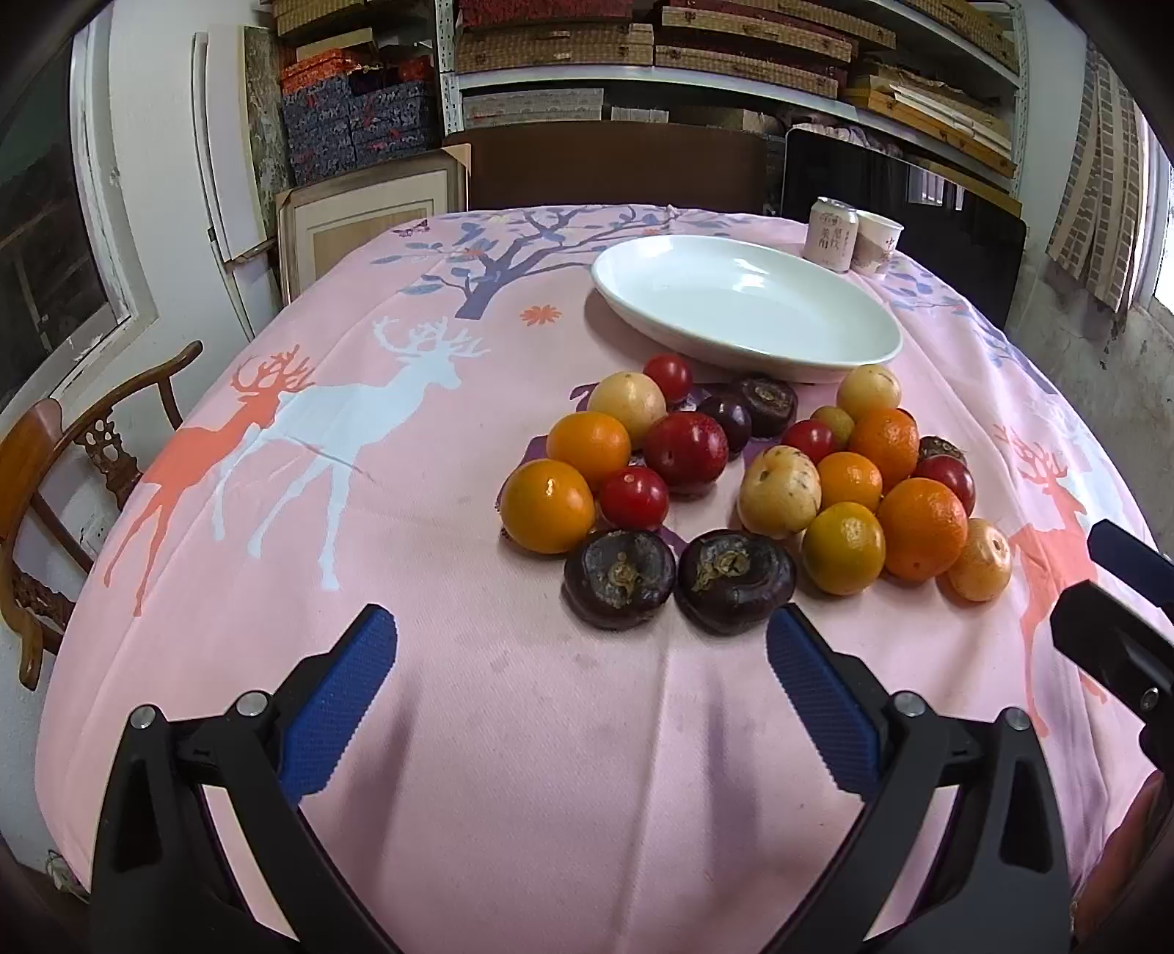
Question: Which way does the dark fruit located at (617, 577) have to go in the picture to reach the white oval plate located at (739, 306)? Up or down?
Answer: Up

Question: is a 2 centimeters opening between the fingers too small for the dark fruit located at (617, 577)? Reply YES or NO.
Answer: YES

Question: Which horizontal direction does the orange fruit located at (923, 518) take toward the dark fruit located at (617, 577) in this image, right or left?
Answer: Left

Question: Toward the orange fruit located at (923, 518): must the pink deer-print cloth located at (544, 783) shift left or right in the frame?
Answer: Right

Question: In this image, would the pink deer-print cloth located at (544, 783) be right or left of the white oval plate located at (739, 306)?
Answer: Left

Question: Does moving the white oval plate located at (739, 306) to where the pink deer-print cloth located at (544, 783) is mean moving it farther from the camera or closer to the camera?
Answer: Closer

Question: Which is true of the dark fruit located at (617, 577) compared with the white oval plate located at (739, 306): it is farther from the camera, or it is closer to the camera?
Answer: Closer

